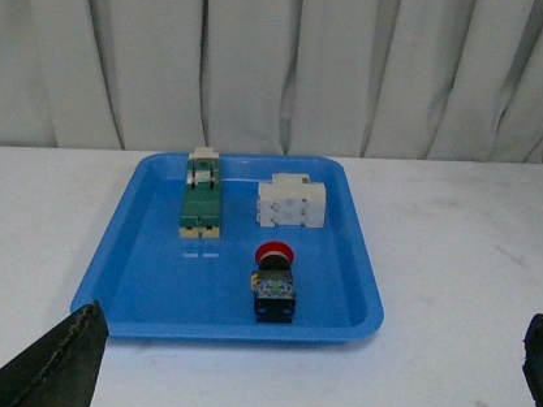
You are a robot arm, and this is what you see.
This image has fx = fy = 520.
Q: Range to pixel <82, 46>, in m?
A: Close to 0.654 m.
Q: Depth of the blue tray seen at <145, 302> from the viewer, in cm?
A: 48.1 cm, roughly.
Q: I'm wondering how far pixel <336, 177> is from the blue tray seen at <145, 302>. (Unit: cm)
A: Roughly 28.7 cm in a straight line.
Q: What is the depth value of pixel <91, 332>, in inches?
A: Maybe 3.6 in.
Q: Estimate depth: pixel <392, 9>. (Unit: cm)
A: It's about 63.6 cm away.
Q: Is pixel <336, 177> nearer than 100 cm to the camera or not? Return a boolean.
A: True
